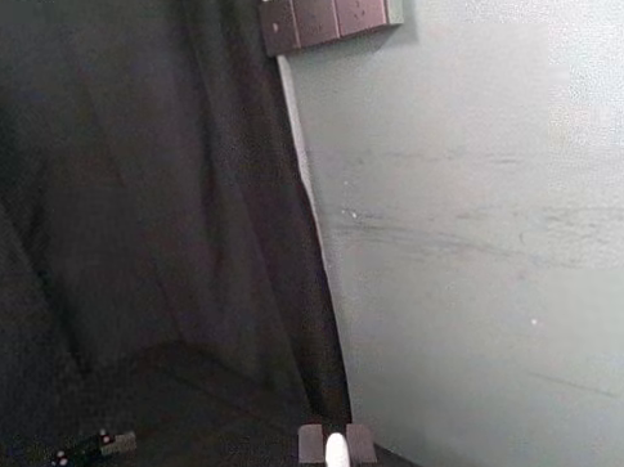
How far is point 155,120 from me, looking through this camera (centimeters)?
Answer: about 86.8 cm
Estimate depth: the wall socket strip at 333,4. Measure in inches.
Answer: about 30.0 in
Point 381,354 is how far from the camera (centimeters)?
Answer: about 99.7 cm
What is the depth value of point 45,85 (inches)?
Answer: about 30.7 in
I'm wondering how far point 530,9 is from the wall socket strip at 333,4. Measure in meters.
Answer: about 0.282 m
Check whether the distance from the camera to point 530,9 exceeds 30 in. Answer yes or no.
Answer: no
